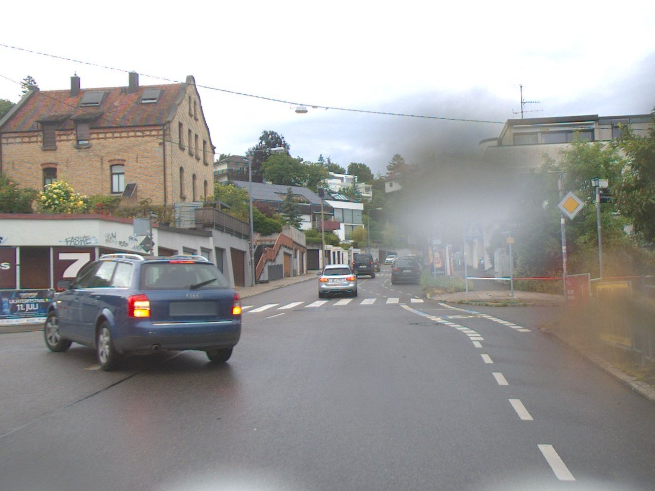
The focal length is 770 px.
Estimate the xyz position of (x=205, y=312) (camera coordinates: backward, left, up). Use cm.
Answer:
(-959, 150, -79)

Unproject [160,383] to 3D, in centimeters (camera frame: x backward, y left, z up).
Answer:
(-923, 196, -156)

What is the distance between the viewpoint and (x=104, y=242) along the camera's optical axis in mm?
28014

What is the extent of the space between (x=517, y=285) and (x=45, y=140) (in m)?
34.3

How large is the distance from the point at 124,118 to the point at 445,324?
136ft

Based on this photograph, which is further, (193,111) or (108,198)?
(193,111)

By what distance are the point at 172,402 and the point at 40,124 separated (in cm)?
4961

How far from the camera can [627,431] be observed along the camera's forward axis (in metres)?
6.64

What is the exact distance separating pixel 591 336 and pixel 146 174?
4332cm

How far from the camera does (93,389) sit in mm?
8899

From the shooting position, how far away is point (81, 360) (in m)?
11.5

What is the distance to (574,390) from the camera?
28.9 feet

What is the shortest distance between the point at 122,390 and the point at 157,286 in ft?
4.49

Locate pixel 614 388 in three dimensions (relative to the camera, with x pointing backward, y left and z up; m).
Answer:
(-8.98, -3.45, -1.64)

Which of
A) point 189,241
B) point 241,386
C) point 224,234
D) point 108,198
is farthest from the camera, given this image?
point 108,198

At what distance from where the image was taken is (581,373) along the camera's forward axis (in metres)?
10.0

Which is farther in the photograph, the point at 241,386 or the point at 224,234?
the point at 224,234

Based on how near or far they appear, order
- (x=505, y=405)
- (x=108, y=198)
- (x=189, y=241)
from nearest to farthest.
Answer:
(x=505, y=405), (x=189, y=241), (x=108, y=198)

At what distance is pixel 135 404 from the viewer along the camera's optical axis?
25.9 ft

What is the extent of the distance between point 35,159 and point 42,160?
0.51 metres

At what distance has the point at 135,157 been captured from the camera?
5274cm

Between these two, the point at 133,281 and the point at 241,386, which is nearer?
the point at 241,386

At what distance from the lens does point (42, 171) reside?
53425 millimetres
